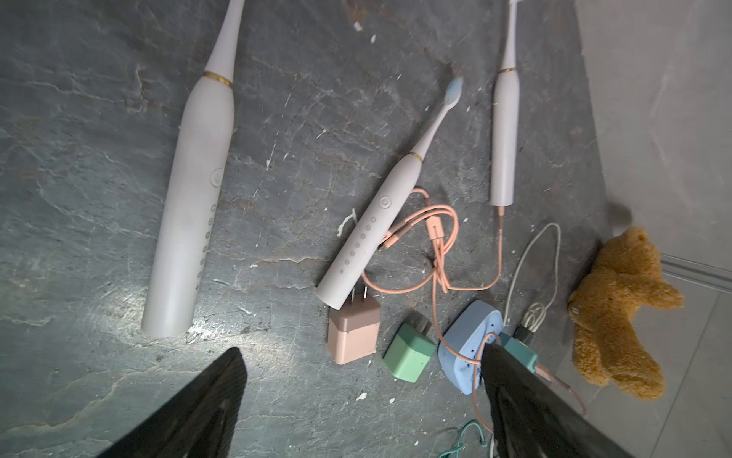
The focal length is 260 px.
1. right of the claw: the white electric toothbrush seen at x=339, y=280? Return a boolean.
False
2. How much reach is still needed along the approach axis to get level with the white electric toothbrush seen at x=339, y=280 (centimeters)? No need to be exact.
10 cm
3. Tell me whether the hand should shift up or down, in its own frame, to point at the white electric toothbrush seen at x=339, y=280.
Down
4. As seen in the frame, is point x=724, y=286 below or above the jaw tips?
Above
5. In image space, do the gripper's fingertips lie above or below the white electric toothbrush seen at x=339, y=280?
Below
